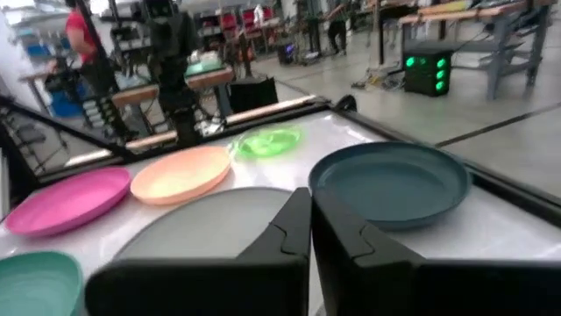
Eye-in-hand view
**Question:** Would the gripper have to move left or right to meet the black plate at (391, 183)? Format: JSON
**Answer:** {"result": "right"}

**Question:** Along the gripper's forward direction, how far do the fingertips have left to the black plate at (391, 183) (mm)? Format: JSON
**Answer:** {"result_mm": 267}

